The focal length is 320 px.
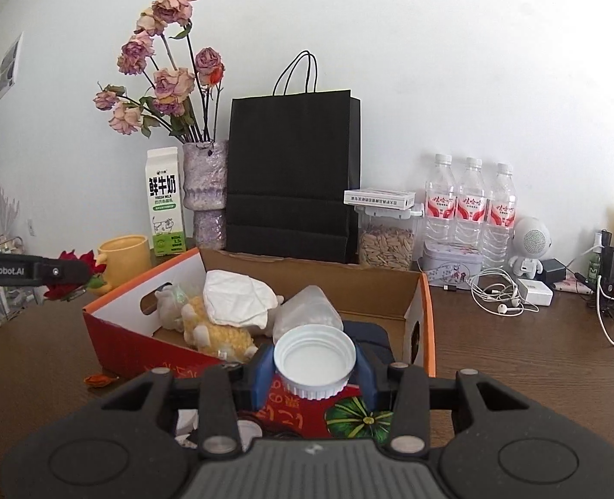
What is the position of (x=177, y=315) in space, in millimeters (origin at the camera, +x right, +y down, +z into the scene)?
(-148, 73, 338)

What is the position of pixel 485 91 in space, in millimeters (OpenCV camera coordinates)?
(348, -324, 510)

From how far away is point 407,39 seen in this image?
1.740 feet

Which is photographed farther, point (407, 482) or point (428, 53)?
point (428, 53)

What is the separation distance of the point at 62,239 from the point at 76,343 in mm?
1129

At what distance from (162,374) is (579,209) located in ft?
2.479

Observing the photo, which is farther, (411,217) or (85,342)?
(411,217)

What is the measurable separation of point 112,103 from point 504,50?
87.6 cm

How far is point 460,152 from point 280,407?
56.9cm

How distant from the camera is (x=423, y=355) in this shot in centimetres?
22.8

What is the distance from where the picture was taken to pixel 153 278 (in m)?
0.370

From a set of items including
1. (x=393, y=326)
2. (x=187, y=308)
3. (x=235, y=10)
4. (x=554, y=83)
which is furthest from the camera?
(x=235, y=10)

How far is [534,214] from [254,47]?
0.713 meters

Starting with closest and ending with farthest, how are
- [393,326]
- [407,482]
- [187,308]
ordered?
[407,482]
[187,308]
[393,326]

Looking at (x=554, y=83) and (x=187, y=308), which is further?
(x=554, y=83)

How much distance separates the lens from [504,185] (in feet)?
1.706

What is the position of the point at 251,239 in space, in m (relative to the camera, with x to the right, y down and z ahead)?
(-0.112, -0.021, 0.641)

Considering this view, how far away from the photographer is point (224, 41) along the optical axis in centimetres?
64.9

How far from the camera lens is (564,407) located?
0.706 ft

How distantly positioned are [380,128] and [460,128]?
0.162m

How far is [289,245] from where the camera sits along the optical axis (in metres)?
0.613

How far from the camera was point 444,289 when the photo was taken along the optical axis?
50.0cm

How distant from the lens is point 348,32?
1.846ft
